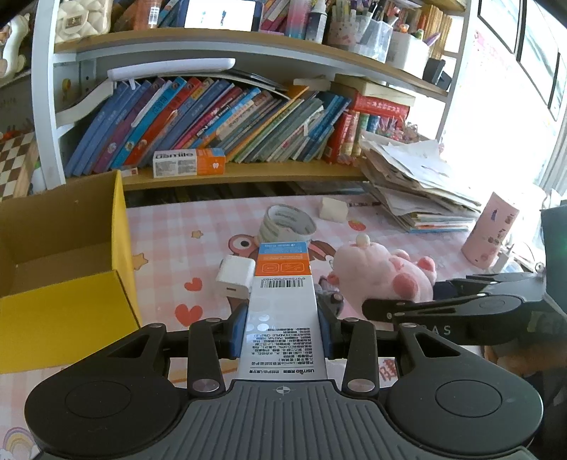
Q1. What's the distance from my viewpoint to point (312, 342), in inches?
A1. 4.1 inches

Q2. What's the distance from my viewpoint to point (368, 273), in inches?
A2. 8.7 inches

Q3. What's the distance from my viewpoint to point (77, 222), in inches?
A3. 12.1 inches

Q4. What's the distance from my viewpoint to point (257, 162), in inches?
A4. 23.2 inches

Q5. What's the distance from my viewpoint to point (389, 148), in inches?
A5. 23.2 inches

Q6. What's the distance from my viewpoint to point (226, 216), in inches?
A6. 18.4 inches

